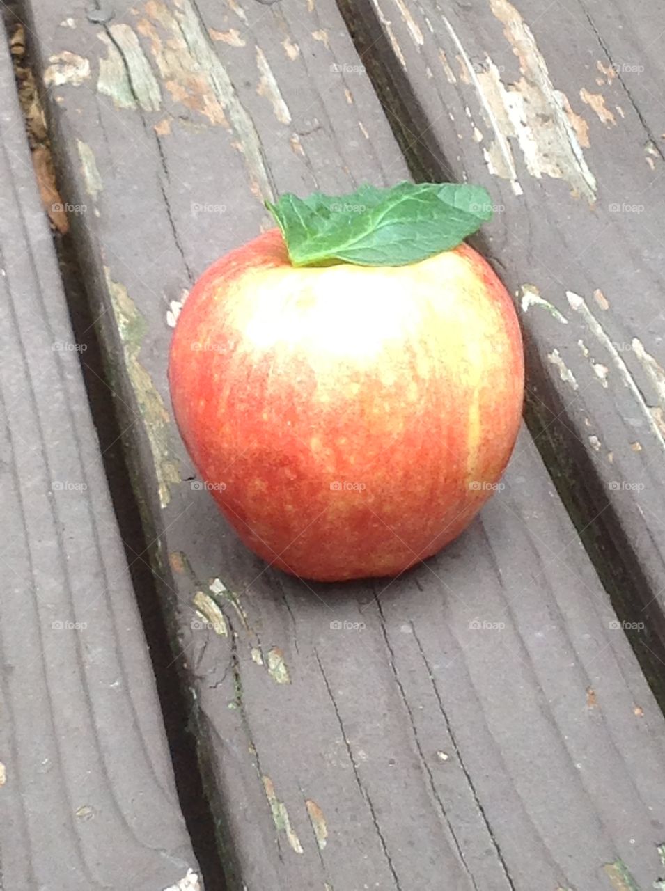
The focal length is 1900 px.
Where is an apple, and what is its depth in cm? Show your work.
Location: (347, 401)
Edges: (168, 377), (519, 420)
Size in pixels = sqrt((519 - 168)^2 + (420 - 377)^2) = 354 px
True size ≈ 7.5 cm
Distance = focal length * true size / size in pixels = 1900 * 7.5 / 354 = 40.3 cm
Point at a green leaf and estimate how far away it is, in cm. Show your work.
Location: (379, 223)
Edges: (282, 232), (490, 211)
Size in pixels = sqrt((490 - 282)^2 + (232 - 211)^2) = 209 px
True size ≈ 4.5 cm
Distance = focal length * true size / size in pixels = 1900 * 4.5 / 209 = 40.9 cm
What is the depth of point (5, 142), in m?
0.482
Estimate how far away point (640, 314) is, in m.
0.458
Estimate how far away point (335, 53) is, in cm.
51.2
